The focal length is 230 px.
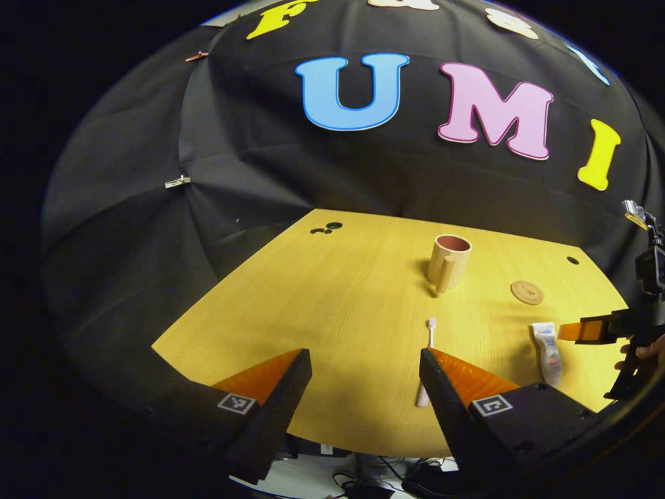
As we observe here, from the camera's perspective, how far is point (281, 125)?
59.3 cm

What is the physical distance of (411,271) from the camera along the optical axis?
47.0cm

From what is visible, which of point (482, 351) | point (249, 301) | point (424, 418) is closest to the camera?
point (424, 418)

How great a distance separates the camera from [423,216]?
690 millimetres

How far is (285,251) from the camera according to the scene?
1.909 feet

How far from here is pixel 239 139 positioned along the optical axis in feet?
2.078

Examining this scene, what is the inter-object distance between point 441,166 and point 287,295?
0.564m

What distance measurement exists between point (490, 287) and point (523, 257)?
231 millimetres

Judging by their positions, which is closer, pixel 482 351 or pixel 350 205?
pixel 482 351

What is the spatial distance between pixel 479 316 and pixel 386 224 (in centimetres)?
45.6

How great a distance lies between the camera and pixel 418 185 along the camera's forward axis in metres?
0.619

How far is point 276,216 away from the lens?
2.567ft

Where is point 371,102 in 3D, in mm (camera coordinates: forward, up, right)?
(472, 452, 85)

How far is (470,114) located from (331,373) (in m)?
0.725

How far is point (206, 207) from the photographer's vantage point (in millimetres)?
678

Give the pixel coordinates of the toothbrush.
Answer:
(423, 398)

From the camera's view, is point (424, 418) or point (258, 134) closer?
point (424, 418)

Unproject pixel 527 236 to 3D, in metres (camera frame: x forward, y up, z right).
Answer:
(0.567, 0.059, 0.689)
